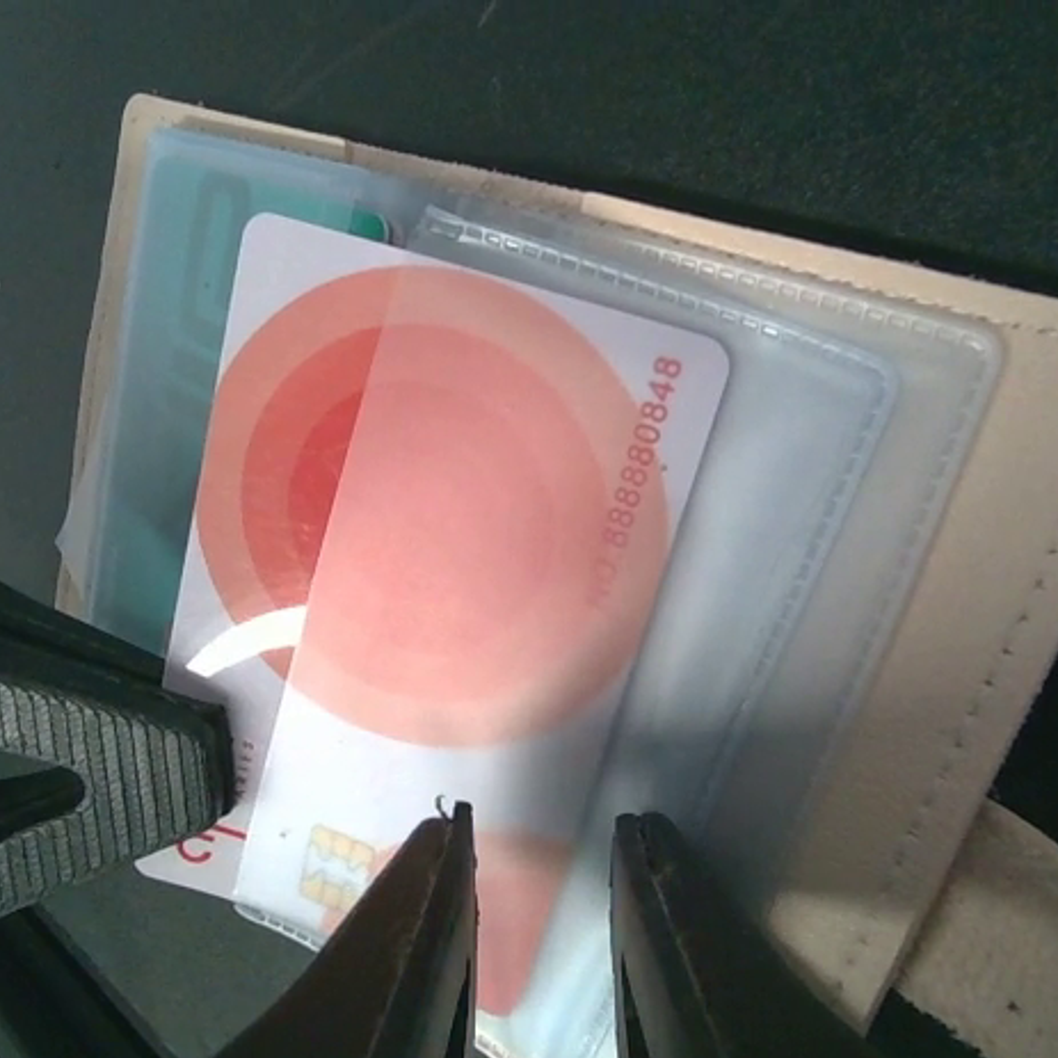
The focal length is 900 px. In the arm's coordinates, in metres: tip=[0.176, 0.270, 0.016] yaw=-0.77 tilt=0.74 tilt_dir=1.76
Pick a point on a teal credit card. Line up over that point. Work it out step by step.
Teal credit card: at (206, 183)
Spot straight below the gripper: (574, 847)
Gap right in the image: about -0.062 m
Gap up in the image: about 0.085 m
Image right, in the arm's axes = (cos(yaw), sin(yaw)) = (cos(-0.77), sin(-0.77)) = (0.718, -0.696)
Image up, in the arm's axes = (-sin(yaw), cos(yaw)) = (0.696, 0.718)
Move = gap right * image right + gap up * image up = -0.062 * (0.718, -0.696) + 0.085 * (0.696, 0.718) = (0.015, 0.104) m
New position = tip + move = (0.176, 0.270) + (0.015, 0.104) = (0.191, 0.374) m
Length of the move = sqrt(0.015^2 + 0.104^2) = 0.105 m
Lined up already (within 0.02 m)? 0.105 >= 0.02, so no
